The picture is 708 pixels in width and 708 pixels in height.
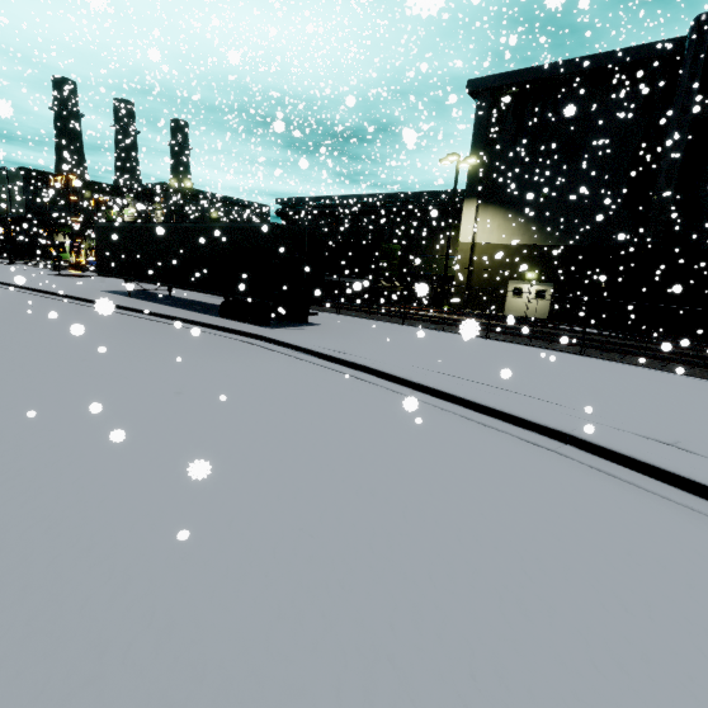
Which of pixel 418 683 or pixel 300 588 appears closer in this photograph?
pixel 418 683

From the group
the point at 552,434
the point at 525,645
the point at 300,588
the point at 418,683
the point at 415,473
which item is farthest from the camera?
the point at 552,434

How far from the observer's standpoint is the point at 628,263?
24.7 meters

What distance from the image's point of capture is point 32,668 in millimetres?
2555

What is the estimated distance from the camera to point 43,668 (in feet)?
8.40

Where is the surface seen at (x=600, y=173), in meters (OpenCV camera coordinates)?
(15.36, -11.19, 25.06)

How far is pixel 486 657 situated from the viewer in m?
2.75

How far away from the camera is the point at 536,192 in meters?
27.4

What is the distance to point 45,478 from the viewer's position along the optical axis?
4.69 m

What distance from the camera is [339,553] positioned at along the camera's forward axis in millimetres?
3725

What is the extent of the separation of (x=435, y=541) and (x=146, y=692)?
2.58 meters

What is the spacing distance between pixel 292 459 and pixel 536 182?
28613 mm

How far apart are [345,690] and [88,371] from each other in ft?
29.2

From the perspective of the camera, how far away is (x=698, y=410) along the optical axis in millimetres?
8211

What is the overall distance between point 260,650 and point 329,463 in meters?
2.79

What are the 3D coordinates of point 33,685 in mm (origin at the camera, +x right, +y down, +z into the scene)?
(-1917, 1994, 2444)

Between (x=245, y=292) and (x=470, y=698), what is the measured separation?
1464 centimetres

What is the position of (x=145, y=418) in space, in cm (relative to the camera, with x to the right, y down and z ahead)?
(-335, 105, 662)

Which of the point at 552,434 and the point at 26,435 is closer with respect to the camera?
the point at 26,435

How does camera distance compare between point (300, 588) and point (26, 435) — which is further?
point (26, 435)

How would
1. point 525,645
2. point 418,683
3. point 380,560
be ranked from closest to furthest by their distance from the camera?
point 418,683 → point 525,645 → point 380,560

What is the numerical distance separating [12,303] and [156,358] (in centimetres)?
1266

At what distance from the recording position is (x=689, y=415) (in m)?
7.83
